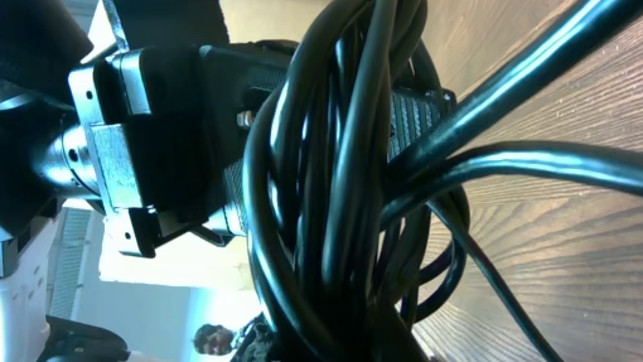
Input: Estimate the camera's range to the surface at 594,323.
Output: 26.1 cm
Input: For this photo, is the surface at 236,17 or the surface at 319,321 closer to the camera?
Output: The surface at 319,321
Input: If I'm looking through this camera, how far away is the surface at 368,188?
Output: 7.8 cm
Input: Is the surface at 280,220 farther from the camera than the surface at 274,77? Answer yes or no.
Output: No
Input: Let me know the depth of the surface at 238,54.
Output: 12.6 cm
Input: Could you tell me how far apart the surface at 274,77 and the surface at 280,220 really are?
Output: 5.9 cm
